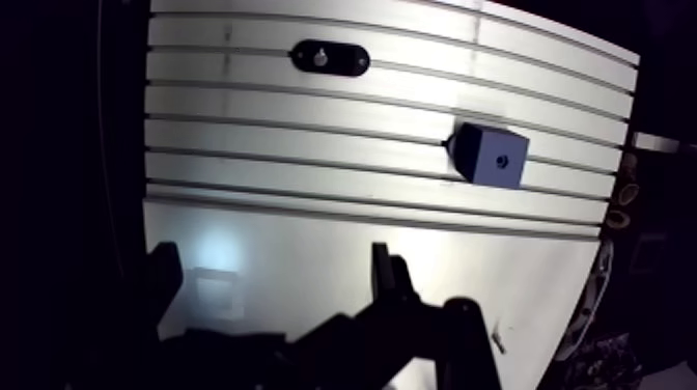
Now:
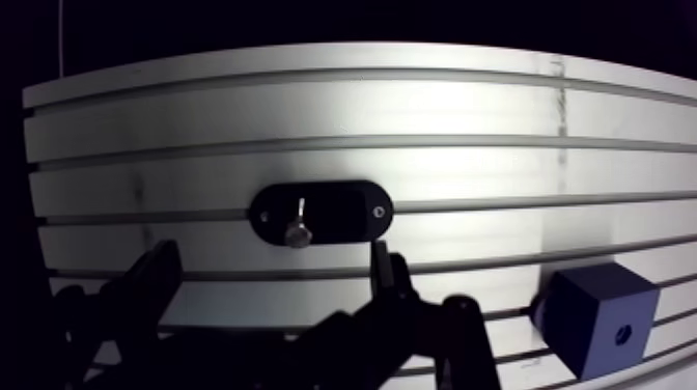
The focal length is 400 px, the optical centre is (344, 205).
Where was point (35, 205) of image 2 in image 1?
[149, 39]
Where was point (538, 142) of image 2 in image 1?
[459, 44]
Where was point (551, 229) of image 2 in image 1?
[464, 96]
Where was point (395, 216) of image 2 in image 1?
[371, 67]
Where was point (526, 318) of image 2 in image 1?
[443, 148]
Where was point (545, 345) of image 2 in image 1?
[456, 172]
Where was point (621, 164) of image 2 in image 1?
[515, 68]
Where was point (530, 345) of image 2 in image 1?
[446, 170]
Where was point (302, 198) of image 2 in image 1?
[323, 48]
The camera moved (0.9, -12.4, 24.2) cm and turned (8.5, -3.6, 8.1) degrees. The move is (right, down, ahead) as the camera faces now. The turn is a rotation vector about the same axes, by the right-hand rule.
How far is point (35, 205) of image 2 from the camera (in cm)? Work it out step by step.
Same point in image 1: (149, 39)
Lens distortion: too large to triangulate
Depth ≈ 28.2 cm
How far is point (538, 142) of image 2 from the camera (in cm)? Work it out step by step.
Same point in image 1: (459, 44)
Lens distortion: too large to triangulate
Depth ≈ 29.5 cm
